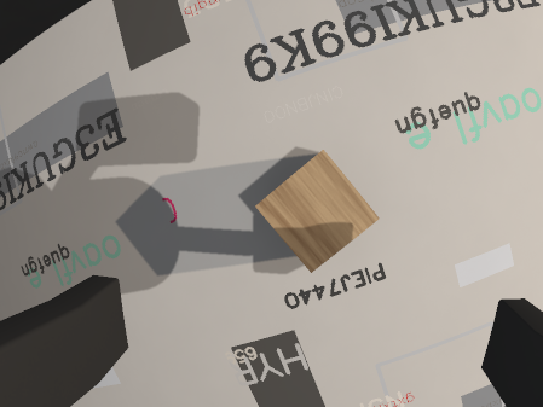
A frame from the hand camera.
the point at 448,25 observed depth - 228 mm
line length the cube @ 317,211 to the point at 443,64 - 140 mm
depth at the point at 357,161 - 247 mm
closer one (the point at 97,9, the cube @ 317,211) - the cube @ 317,211
